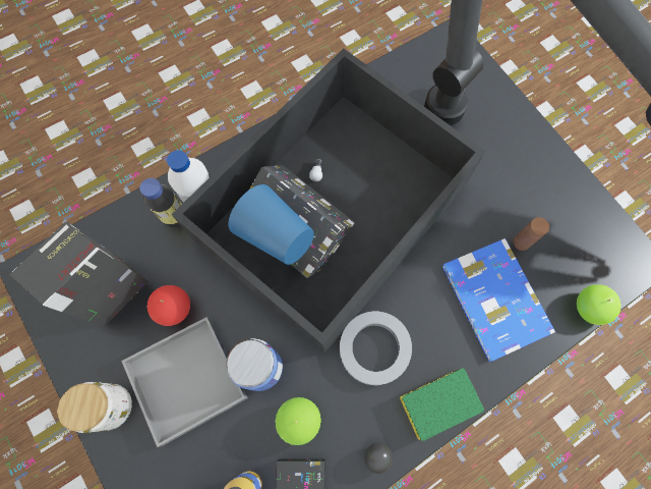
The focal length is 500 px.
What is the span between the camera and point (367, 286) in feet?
2.409

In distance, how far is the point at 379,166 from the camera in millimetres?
922

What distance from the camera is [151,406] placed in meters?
0.804

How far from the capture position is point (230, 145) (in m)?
0.944

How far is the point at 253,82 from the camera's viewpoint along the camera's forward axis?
1952 millimetres

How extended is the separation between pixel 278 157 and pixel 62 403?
50.4 cm

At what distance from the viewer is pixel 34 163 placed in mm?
1862

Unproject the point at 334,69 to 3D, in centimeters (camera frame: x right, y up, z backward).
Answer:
(1.6, 29.7, -86.0)

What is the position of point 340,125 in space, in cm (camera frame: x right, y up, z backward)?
(2.9, 22.3, -94.9)

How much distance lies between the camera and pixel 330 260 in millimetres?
869

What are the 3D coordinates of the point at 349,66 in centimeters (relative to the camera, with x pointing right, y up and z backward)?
(4.2, 30.7, -87.1)

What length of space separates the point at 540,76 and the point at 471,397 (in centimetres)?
160.5

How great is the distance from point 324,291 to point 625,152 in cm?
155.9

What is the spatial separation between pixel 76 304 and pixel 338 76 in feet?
1.813

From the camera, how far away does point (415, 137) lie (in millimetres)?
894

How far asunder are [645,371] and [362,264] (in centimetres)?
128.4

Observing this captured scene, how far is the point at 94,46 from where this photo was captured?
201.1 cm

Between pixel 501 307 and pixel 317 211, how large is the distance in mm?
347
